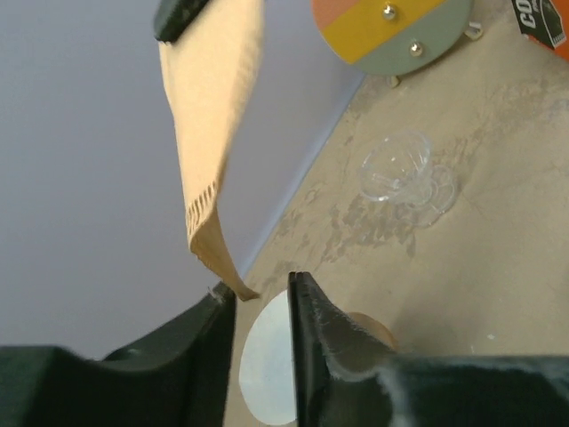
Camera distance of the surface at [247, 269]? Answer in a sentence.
Judging by eye, the surface at [247, 269] is 78.8 centimetres from the camera.

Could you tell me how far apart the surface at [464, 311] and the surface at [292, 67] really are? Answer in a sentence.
The distance of the surface at [464, 311] from the surface at [292, 67] is about 56.2 centimetres.

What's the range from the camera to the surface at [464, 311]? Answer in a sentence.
The distance between the lens and the surface at [464, 311] is 39.8 centimetres.

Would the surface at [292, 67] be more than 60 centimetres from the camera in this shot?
Yes.

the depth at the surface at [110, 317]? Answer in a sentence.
Along the camera's viewing axis, the surface at [110, 317] is 68.4 centimetres out.

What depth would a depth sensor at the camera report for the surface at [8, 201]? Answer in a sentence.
Along the camera's viewing axis, the surface at [8, 201] is 57.9 centimetres out.

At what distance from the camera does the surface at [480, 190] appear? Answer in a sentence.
The camera sees the surface at [480, 190] at a depth of 46.0 centimetres.

